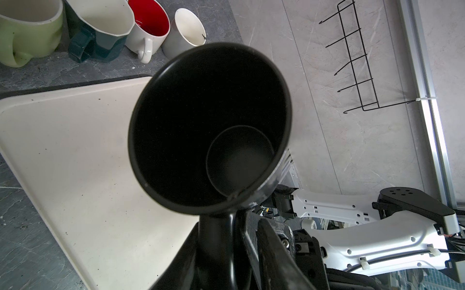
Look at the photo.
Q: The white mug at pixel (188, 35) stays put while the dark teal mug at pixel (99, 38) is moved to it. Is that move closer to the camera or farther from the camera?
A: farther
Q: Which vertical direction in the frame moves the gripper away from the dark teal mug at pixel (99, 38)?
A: down
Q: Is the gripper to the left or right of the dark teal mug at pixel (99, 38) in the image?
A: right
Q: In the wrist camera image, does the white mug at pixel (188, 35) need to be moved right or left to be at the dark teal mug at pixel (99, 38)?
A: left
